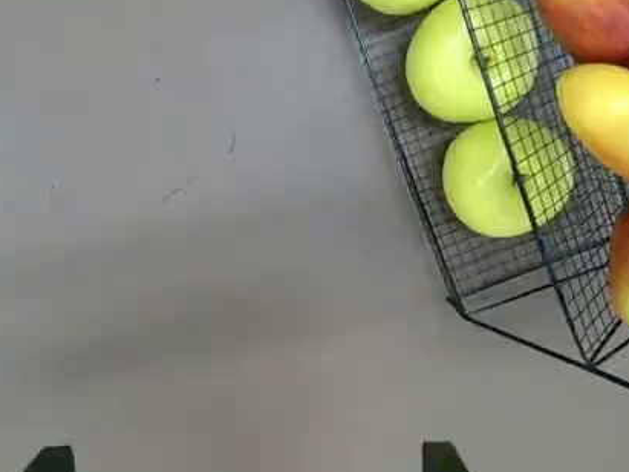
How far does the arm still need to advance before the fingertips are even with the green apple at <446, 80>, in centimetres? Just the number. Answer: 35.8
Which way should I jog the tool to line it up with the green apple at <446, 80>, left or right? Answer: right
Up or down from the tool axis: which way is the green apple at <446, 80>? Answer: up
